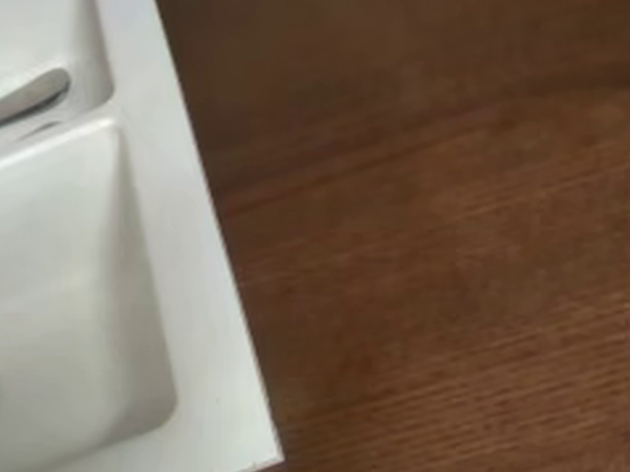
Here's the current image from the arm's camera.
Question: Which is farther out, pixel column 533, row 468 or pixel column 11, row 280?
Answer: pixel column 11, row 280

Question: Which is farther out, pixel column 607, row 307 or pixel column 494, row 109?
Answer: pixel column 494, row 109

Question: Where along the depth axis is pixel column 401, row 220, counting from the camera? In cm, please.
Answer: 25.1 cm

